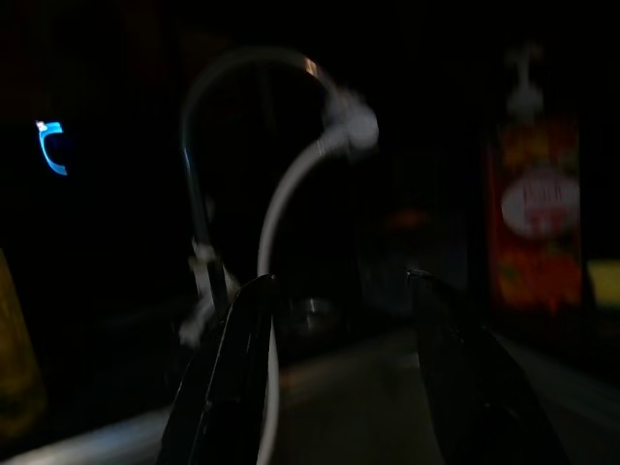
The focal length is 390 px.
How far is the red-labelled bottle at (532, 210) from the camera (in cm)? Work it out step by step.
Actual span ≈ 29.2 cm
Endpoints: (528, 46), (536, 311)
Span in pixels = √((536 − 528)² + (311 − 46)²) = 265 px
Depth = focal length × actual span ÷ span in pixels = 390 × 29.2 ÷ 265 = 43.0 cm
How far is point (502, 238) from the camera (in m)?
0.419
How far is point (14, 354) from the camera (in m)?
0.341
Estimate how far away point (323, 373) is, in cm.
39.5
